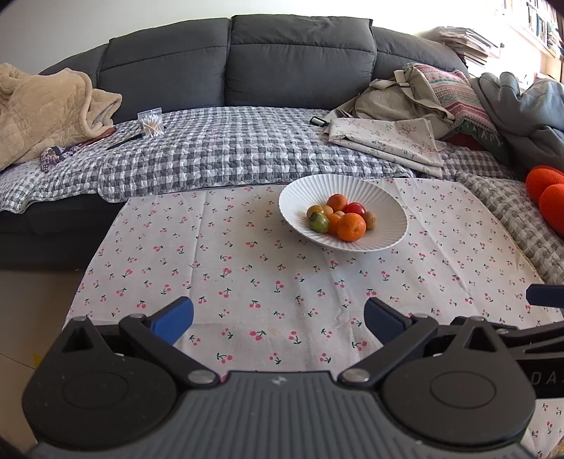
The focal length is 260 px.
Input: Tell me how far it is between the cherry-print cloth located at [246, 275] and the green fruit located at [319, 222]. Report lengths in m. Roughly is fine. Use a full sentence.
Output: The actual distance between the cherry-print cloth located at [246, 275] and the green fruit located at [319, 222] is close to 0.13 metres.
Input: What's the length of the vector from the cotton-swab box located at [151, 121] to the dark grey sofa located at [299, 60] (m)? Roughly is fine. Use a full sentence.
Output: The distance separating the cotton-swab box located at [151, 121] and the dark grey sofa located at [299, 60] is roughly 0.60 metres.
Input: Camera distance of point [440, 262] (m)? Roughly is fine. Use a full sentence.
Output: From the viewpoint of this photo, point [440, 262] is 0.37 metres away.
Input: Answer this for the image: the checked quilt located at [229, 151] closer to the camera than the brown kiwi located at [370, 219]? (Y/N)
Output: N
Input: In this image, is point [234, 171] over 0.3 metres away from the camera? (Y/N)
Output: Y
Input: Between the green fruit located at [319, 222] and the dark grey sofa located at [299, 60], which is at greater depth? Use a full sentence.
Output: Between the green fruit located at [319, 222] and the dark grey sofa located at [299, 60], the object deeper in the scene is the dark grey sofa.
